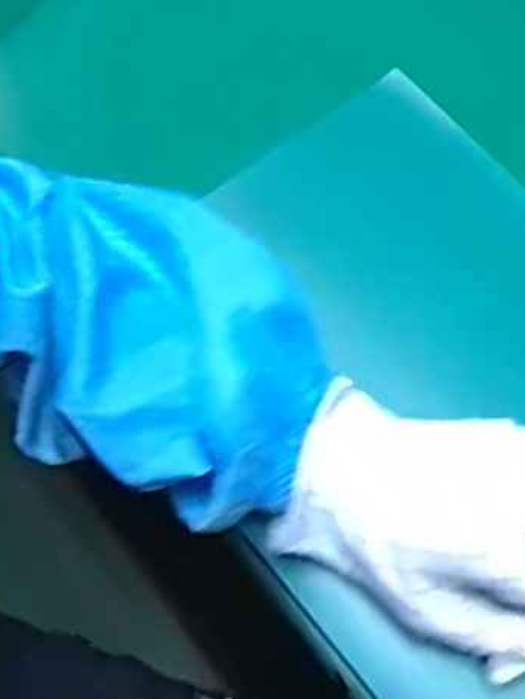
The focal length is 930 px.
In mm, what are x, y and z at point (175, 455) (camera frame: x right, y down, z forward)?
(-33, 41, 391)

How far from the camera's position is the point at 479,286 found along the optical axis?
0.557m

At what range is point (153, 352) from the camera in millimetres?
399

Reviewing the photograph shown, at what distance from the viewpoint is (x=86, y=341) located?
39.3 cm

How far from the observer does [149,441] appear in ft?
1.285

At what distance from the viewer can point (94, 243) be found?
40.9 cm

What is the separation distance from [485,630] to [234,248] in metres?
0.193

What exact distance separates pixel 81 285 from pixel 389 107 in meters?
0.222

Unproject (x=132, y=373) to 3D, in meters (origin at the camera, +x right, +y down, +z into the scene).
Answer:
(-0.051, 0.008, 0.395)

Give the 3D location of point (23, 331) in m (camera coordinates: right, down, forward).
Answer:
(-0.092, -0.009, 0.386)

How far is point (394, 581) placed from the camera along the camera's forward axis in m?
0.378

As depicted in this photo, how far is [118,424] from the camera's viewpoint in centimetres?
39.0

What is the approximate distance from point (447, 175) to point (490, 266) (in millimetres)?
63

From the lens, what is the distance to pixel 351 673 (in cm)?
41.8

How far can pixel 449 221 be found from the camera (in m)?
0.547
